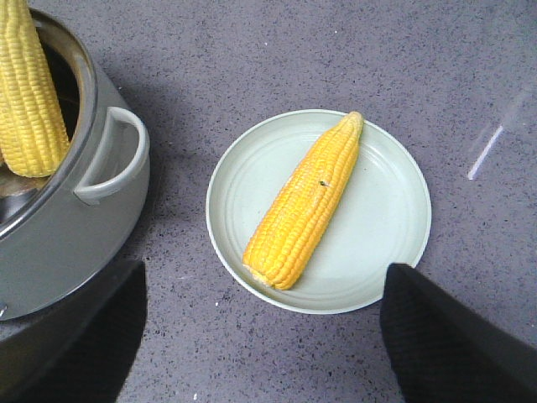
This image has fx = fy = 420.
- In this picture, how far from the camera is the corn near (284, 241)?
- 32.7 cm
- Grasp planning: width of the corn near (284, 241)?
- 4.6 cm
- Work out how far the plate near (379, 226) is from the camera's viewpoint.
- 37.0 cm
